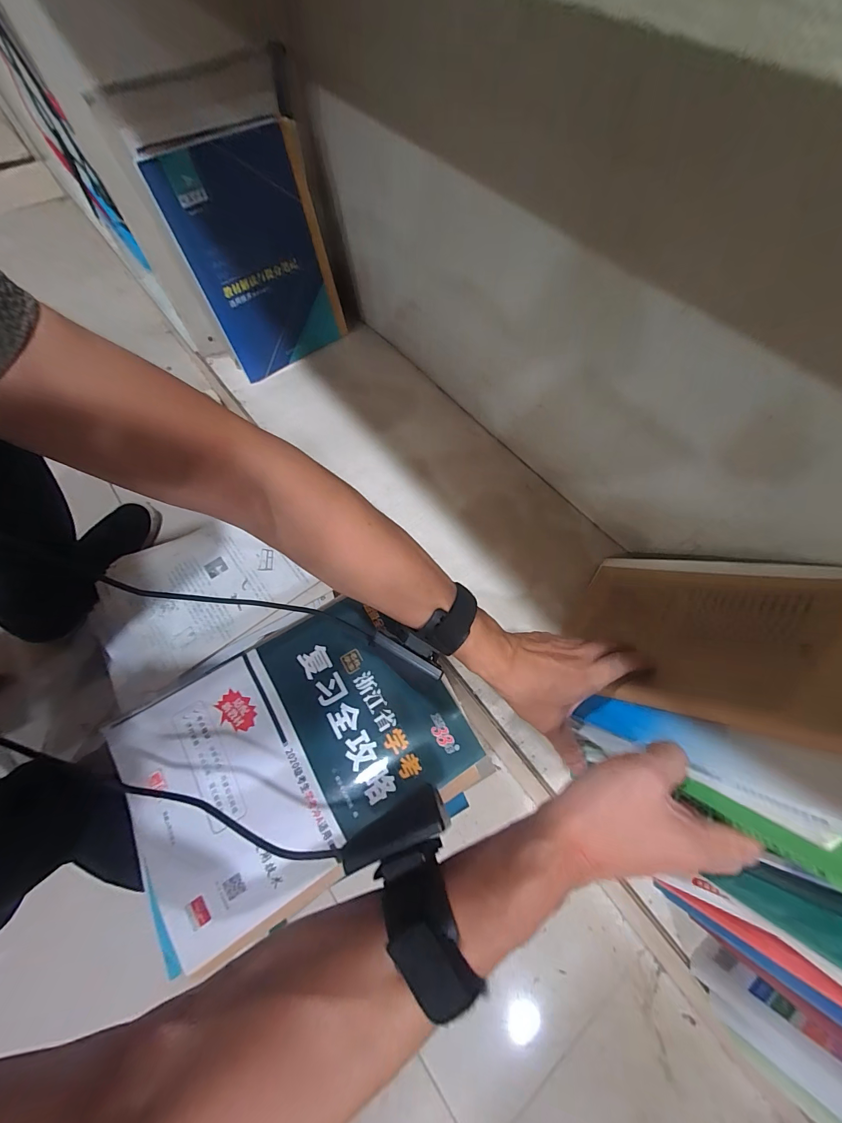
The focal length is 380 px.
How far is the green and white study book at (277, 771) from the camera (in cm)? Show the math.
Opposite edges: (143, 883), (446, 683)
Real size ≈ 34.5 cm
Apparent size = √((446 − 143)² + (883 − 683)²) = 363 px
Distance = focal length × real size ÷ apparent size = 380 × 34.5 ÷ 363 = 36.1 cm
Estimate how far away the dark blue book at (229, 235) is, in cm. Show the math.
Opposite edges: (209, 131), (271, 375)
Real size ≈ 40.1 cm
Apparent size = √((271 − 209)² + (375 − 131)²) = 252 px
Distance = focal length × real size ÷ apparent size = 380 × 40.1 ÷ 252 = 60.5 cm
